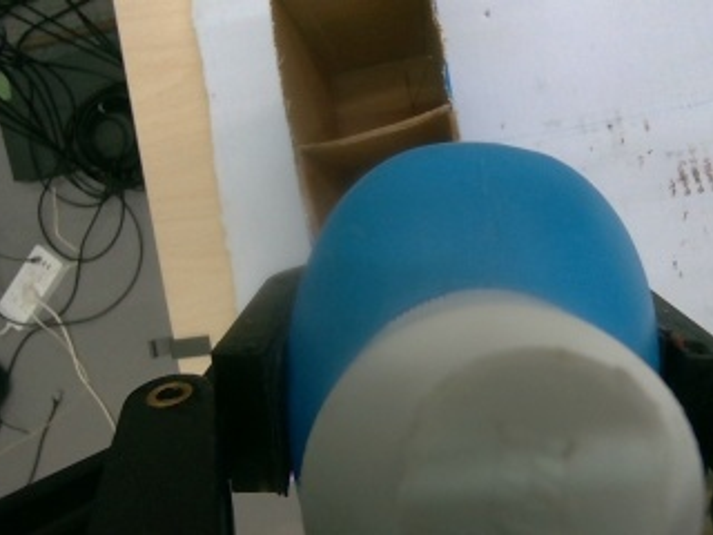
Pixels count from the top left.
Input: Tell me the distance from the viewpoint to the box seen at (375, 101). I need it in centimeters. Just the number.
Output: 44.7
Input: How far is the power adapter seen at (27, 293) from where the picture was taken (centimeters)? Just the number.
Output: 132.9
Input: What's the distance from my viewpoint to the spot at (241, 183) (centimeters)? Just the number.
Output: 48.7
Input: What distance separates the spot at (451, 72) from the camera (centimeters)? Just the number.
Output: 43.7
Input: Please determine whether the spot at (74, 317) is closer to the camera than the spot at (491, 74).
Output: No
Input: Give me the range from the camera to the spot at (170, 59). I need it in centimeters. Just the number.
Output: 50.7
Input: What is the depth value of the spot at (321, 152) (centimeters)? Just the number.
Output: 30.4
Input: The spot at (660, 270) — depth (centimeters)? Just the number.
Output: 41.0
